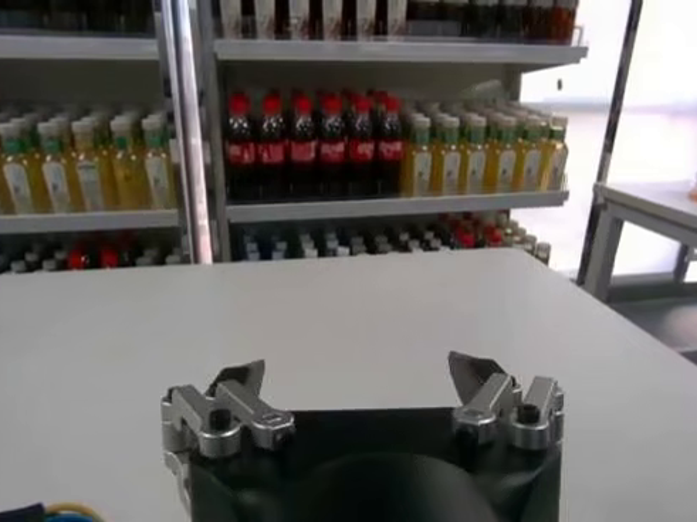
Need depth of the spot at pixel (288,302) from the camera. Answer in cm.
The depth is 49.6 cm.
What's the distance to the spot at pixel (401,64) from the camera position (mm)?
1383 mm, roughly.
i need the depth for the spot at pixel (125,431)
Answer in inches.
Approximately 12.4 in.
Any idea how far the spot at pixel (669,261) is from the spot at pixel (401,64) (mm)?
Straight line: 1729 mm.
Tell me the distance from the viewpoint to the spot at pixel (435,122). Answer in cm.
The camera is 116.5 cm from the spot at pixel (435,122).
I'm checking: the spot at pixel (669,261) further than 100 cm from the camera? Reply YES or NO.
YES
